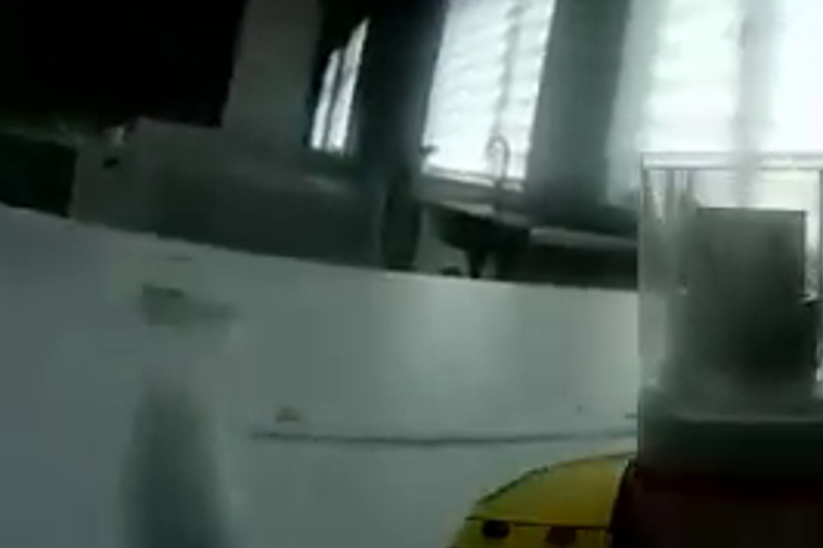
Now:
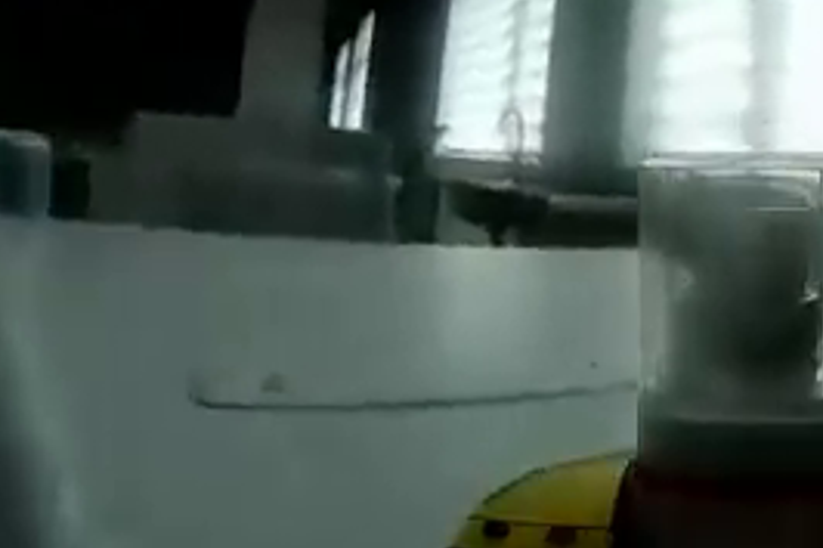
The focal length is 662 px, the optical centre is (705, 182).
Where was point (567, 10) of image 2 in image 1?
[561, 42]
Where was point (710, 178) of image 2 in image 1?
moved
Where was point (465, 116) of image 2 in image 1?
[452, 137]
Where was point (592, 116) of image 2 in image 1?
[579, 149]
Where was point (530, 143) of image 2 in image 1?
[514, 171]
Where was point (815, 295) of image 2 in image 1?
moved
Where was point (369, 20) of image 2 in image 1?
[362, 28]
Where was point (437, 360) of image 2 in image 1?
[433, 393]
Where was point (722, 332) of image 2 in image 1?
moved
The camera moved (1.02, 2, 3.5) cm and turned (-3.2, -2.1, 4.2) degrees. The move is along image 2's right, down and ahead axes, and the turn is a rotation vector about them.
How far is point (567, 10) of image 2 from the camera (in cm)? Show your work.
Same point in image 1: (561, 42)
Lens distortion: small
With the camera's turn undone = (561, 42) rotated by (3.2, 2.1, -4.2) degrees = (573, 14)
Disparity in x = 573 - 567 = 6 px, too small to triangulate
Estimated depth: about 260.3 cm
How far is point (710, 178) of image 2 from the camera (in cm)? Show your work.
Same point in image 1: it moved, so can't triangulate
Estimated depth: about 8.4 cm
